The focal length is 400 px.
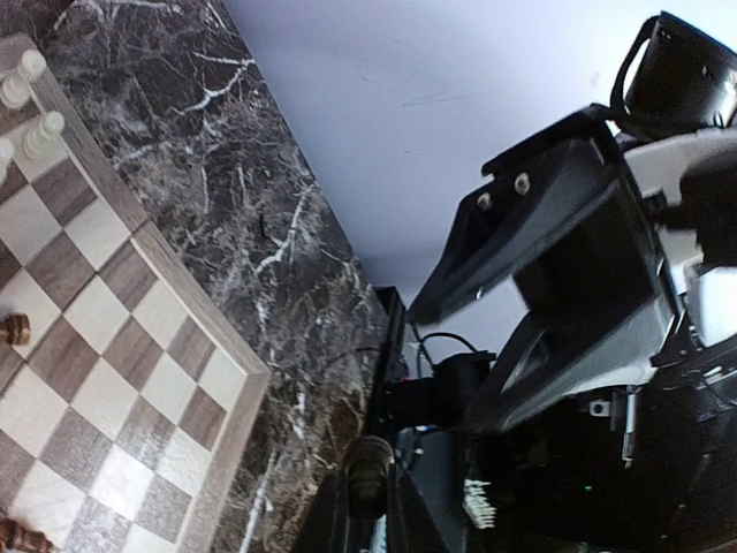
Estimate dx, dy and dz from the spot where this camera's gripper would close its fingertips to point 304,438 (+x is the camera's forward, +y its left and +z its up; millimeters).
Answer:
(243, 51, -90)

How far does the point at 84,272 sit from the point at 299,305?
24.1cm

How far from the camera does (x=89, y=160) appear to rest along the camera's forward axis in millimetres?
178

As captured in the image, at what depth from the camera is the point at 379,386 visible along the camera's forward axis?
49.8cm

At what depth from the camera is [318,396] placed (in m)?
0.38

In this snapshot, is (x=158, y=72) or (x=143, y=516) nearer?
(x=143, y=516)

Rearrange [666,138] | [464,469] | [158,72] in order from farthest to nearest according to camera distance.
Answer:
[464,469]
[158,72]
[666,138]

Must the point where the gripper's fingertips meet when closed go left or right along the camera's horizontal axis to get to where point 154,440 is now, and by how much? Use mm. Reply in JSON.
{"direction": "left", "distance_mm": 110}

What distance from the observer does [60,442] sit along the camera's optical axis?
0.13 meters

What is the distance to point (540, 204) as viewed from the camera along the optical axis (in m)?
0.11

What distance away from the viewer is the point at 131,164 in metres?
0.23

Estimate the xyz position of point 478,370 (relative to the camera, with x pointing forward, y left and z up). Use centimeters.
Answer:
(43.1, -13.7, -10.5)

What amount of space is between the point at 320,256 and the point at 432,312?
14.02 inches

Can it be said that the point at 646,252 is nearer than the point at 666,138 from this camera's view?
Yes

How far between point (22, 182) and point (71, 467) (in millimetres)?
135

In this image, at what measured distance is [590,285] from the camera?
141mm

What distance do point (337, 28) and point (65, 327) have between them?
1.521ft

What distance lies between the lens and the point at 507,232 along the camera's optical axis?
0.368ft

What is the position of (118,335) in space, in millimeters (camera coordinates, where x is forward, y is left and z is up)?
(176, 124, -30)

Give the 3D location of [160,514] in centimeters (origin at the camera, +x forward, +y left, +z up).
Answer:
(16.4, 10.4, -12.4)

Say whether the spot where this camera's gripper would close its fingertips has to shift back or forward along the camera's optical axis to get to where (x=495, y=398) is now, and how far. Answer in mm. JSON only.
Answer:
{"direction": "forward", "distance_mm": 32}

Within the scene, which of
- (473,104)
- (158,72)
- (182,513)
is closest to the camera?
(182,513)

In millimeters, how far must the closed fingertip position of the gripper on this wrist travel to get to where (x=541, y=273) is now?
115

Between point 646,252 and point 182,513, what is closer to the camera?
point 646,252

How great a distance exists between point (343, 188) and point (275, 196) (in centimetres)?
19.2

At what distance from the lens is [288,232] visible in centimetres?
40.4
